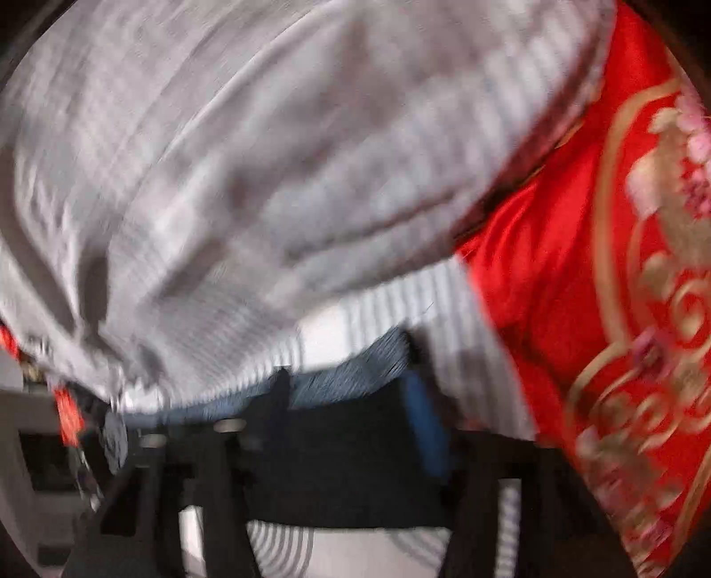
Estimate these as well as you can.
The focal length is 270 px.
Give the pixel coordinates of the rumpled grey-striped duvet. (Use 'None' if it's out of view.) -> column 266, row 178
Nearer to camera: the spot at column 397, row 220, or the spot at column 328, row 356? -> spot at column 397, row 220
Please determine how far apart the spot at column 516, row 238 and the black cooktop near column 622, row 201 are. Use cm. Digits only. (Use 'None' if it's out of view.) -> None
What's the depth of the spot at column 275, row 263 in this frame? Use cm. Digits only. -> 22.0
